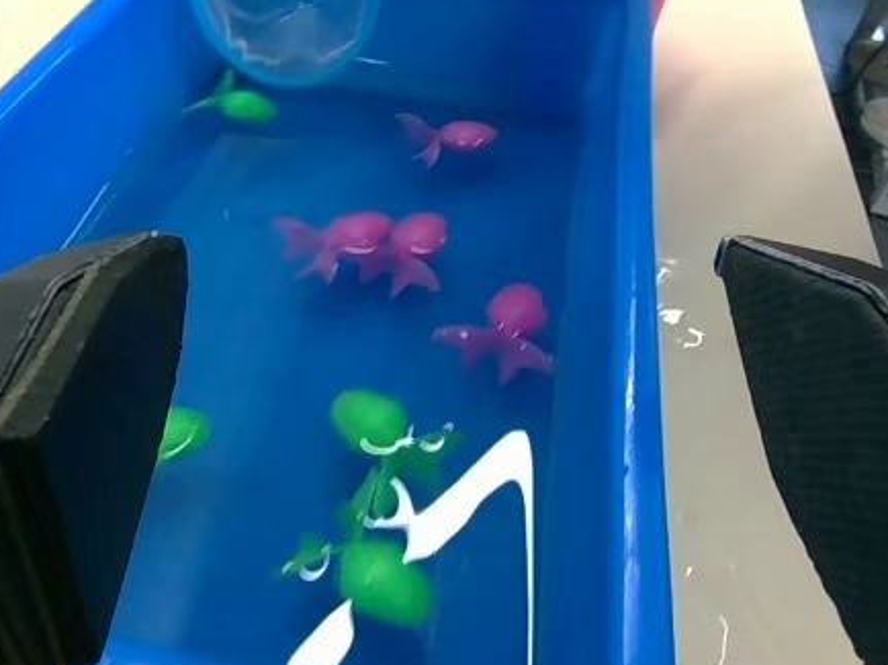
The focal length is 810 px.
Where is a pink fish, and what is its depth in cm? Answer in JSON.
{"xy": [354, 236], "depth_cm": 27.4}
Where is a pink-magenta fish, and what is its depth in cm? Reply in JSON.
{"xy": [418, 236], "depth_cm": 27.2}
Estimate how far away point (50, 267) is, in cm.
7.4
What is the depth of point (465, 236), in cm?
27.9
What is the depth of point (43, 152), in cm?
24.5
